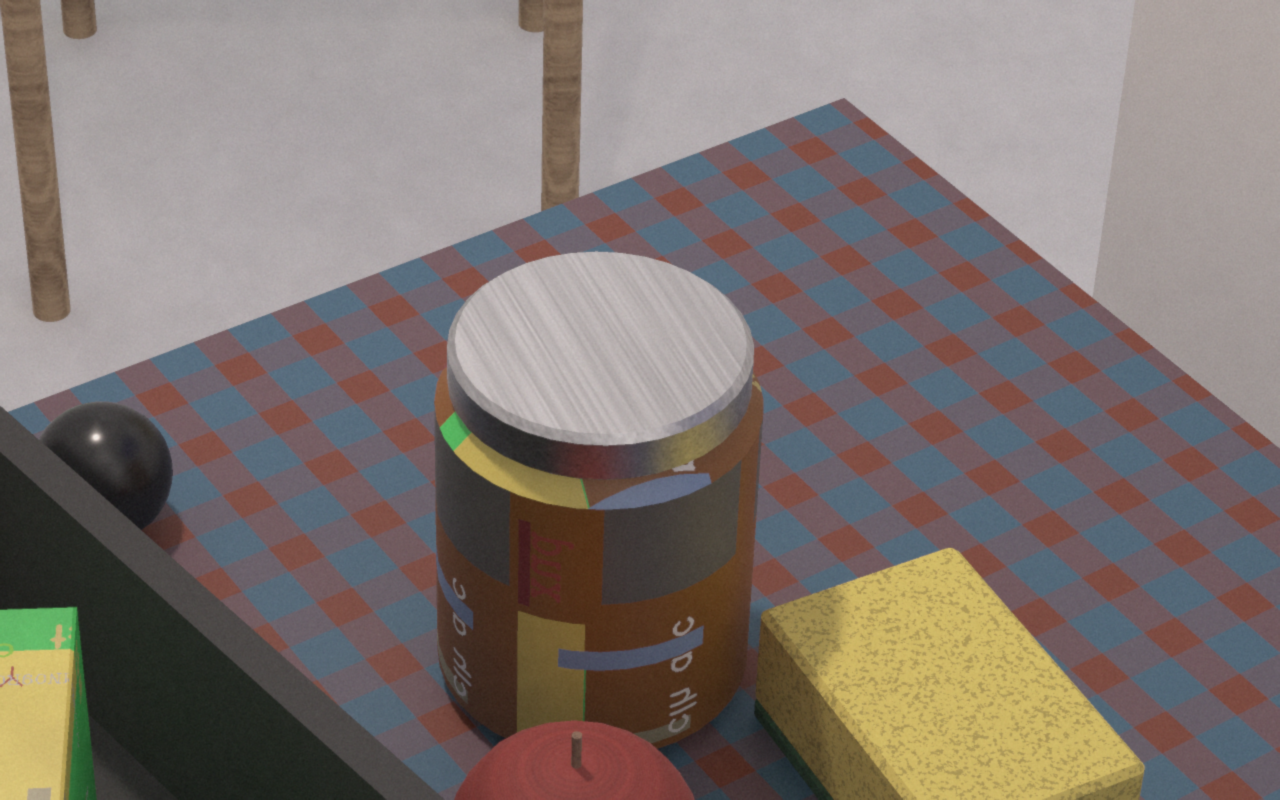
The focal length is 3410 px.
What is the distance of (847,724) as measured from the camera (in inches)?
34.13

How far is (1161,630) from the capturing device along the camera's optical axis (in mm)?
952

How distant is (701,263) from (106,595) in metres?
0.28

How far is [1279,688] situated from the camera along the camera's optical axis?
3.068 ft

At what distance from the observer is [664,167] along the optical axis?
1.12 meters

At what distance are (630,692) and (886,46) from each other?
2022 millimetres

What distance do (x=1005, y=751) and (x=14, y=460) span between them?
26.5cm

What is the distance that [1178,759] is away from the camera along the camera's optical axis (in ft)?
3.00

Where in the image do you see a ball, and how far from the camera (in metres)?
(115, 456), 0.942 metres

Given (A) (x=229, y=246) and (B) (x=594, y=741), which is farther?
(A) (x=229, y=246)

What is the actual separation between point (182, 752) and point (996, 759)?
0.21 meters

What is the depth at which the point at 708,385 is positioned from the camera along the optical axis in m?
0.85

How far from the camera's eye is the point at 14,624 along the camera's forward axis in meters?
0.80

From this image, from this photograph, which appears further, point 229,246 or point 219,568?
point 229,246

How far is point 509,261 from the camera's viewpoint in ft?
3.52

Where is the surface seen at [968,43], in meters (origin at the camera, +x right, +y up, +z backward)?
(0.277, 0.300, -2.869)

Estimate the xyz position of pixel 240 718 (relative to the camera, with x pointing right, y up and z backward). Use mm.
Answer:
(-98, -78, -835)

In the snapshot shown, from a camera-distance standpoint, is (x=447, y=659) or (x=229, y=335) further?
(x=229, y=335)
